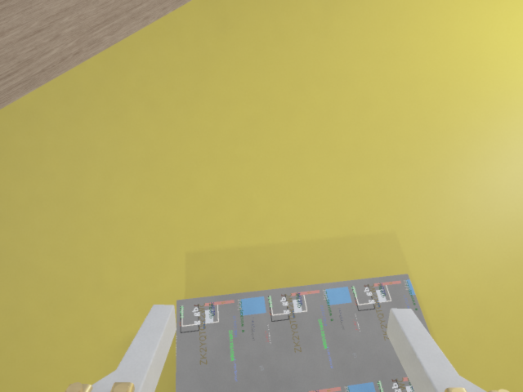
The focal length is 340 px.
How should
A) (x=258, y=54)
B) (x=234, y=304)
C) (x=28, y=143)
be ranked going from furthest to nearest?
(x=258, y=54)
(x=28, y=143)
(x=234, y=304)

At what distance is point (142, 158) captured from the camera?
1.382 feet

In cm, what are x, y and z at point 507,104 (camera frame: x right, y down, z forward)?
(36.1, -13.5, 49.8)

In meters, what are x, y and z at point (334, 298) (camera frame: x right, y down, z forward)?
(0.067, 0.093, 0.309)

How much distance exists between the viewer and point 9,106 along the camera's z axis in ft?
1.51

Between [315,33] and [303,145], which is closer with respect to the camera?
[303,145]

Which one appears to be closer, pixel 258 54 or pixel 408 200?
pixel 408 200

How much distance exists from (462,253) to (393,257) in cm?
7.7

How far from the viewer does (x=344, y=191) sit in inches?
15.91

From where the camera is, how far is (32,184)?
0.40m

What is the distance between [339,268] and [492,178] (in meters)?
0.24

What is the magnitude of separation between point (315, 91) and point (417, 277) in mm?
294

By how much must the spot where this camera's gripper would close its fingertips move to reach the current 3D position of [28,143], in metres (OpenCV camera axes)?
(-0.303, -0.124, 0.271)

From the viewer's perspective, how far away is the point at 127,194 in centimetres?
39.2

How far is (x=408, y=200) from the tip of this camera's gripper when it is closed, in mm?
298

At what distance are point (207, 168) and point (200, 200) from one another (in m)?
0.05

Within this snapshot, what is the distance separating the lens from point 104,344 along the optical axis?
12.00 inches

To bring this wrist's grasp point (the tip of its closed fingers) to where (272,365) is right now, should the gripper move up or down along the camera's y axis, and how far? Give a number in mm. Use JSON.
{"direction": "down", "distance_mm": 81}

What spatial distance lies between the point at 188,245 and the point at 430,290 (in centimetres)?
25.3

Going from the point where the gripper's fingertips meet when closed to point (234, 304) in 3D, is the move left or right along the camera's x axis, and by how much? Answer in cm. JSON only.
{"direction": "left", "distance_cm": 3.4}

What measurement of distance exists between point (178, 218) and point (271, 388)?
19.5 cm

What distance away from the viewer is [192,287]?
0.34 metres

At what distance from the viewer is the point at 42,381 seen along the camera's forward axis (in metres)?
0.29

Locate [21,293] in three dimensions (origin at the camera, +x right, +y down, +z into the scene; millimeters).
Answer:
(-231, 94, 327)

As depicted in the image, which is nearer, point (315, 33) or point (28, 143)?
point (28, 143)

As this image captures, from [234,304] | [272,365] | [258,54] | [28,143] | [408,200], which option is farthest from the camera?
[258,54]

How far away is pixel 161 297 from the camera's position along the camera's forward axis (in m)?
0.33
